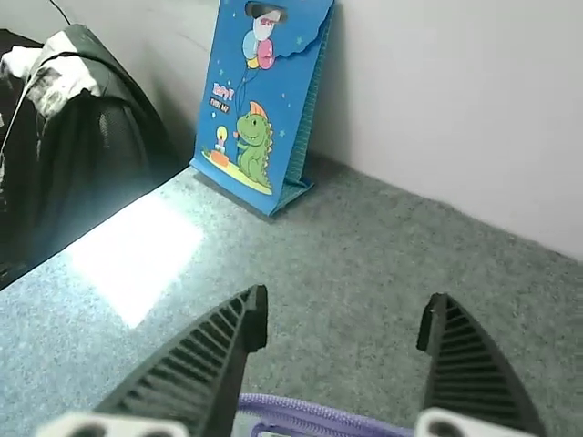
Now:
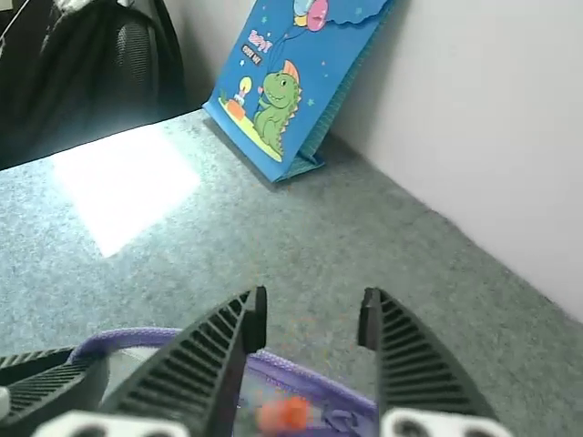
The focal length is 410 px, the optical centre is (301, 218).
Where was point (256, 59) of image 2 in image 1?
[224, 108]
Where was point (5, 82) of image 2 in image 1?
[13, 192]
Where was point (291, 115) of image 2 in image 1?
[269, 149]
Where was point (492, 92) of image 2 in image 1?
[441, 76]
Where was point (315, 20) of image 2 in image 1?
[265, 59]
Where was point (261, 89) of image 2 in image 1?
[237, 133]
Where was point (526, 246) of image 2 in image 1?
[521, 208]
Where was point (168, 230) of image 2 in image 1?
[184, 287]
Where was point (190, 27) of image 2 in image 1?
[165, 94]
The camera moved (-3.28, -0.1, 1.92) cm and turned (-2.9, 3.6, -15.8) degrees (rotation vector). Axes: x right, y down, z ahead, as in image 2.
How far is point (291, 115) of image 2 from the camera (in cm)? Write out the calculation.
In image 1: (269, 149)
Lens distortion: small
Corrected for the turn = (269, 149) rotated by (2.9, -3.6, 15.8) degrees = (266, 117)
Disparity in x = 266 - 291 = -25 px
Pixels from centre = 266 - 301 = -35 px
Depth = (focal length × move right - pixels from centre × move ahead) / disparity = (410 × (-3.28) - (-35) × 1.92) / (-25) = (-1344.8 - (-67.2)) / (-25) = -1277.6 / (-25) = 51.1 cm
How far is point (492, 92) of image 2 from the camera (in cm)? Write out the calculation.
In image 1: (441, 76)
Lens distortion: small
Corrected for the turn = (441, 76) rotated by (2.9, -3.6, 15.8) degrees = (451, 96)
Disparity in x = 451 - 492 = -41 px
Pixels from centre = 451 - 301 = 150 px
Depth = (focal length × move right - pixels from centre × move ahead) / disparity = (410 × (-3.28) - 150 × 1.92) / (-41) = (-1344.8 - 288) / (-41) = -1632.8 / (-41) = 39.8 cm
